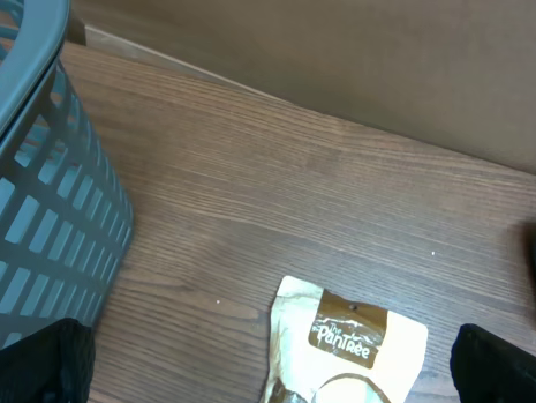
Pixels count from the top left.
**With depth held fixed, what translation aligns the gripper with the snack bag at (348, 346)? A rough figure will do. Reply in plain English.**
Pointing the fingers straight at the snack bag calls for a shift of 0.08m to the right and 0.20m down.

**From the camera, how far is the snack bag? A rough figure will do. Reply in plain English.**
Seen from the camera, the snack bag lies at a depth of 0.36m.

